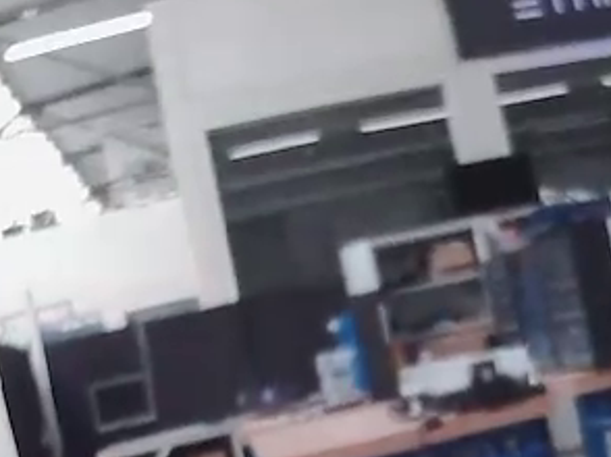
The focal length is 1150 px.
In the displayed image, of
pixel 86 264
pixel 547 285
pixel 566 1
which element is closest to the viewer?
pixel 547 285

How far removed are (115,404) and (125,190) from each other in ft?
5.47

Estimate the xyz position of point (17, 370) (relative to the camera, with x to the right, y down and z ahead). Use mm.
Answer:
(-1704, 811, 6530)

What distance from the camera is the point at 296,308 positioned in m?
6.01

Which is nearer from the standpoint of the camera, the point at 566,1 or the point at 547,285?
the point at 547,285

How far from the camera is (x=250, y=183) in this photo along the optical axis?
6.05m

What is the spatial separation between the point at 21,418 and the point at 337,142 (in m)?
2.44

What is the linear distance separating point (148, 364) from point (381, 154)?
69.37 inches

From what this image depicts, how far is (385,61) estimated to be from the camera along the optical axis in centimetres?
587.7

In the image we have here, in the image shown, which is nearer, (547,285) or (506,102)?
(547,285)

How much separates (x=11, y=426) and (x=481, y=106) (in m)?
3.23

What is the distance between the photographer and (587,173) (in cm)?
598.9

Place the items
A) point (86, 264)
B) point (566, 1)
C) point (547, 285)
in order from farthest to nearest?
1. point (86, 264)
2. point (566, 1)
3. point (547, 285)

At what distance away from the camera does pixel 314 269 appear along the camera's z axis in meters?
6.00

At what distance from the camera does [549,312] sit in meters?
2.82

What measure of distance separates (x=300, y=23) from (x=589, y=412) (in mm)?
3422

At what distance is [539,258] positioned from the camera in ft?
9.21

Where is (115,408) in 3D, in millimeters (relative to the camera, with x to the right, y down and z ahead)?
(-1093, 1011, 6423)

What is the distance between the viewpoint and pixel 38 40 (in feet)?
22.31

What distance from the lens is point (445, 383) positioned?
2952 millimetres

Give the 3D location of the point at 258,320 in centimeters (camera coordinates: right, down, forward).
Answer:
(-24.6, 48.4, 603.7)

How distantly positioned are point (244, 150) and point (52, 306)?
176.7 centimetres

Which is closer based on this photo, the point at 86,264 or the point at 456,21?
the point at 456,21
